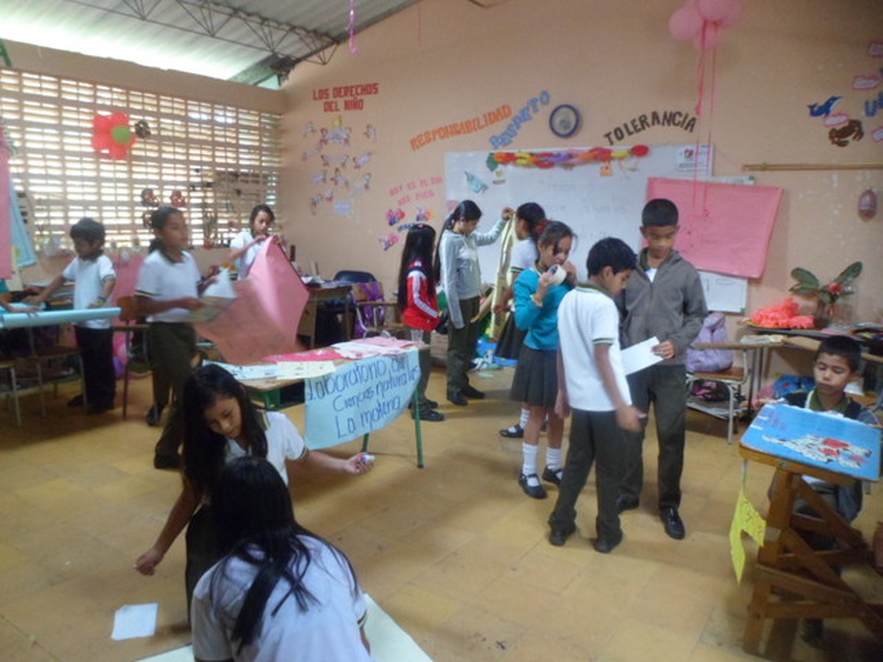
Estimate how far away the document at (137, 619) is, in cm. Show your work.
Endpoints: (112, 622), (157, 622)
Physical size ≈ 15.6 cm
Apparent size = 157 - 112 = 45 px
Focal length ≈ 660 px
Distance = focal length × physical size / apparent size = 660 × 15.6 / 45 = 228.8 cm
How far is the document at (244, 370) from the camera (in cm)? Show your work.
Endpoints: (201, 365), (276, 369)
Physical size ≈ 34.6 cm
Apparent size = √((276 - 201)² + (369 - 365)²) = 75 px
Distance = focal length × physical size / apparent size = 660 × 34.6 / 75 = 304.5 cm
